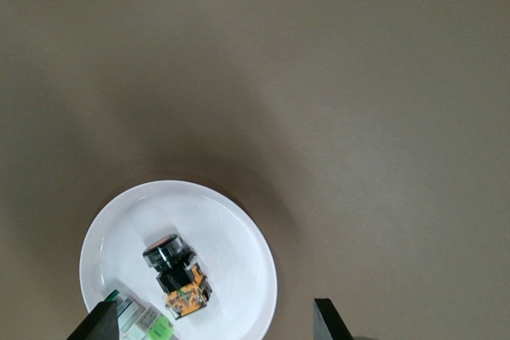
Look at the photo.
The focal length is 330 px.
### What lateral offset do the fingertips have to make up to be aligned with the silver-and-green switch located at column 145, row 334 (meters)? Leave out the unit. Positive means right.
-0.070

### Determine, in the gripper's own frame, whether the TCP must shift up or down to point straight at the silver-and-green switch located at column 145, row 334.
down

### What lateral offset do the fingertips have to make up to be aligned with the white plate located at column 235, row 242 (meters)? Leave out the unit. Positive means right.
0.011

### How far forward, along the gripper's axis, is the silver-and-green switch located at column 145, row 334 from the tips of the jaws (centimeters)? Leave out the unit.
12.1

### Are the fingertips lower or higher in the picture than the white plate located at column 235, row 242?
lower

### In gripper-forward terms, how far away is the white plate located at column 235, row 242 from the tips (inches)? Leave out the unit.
5.3

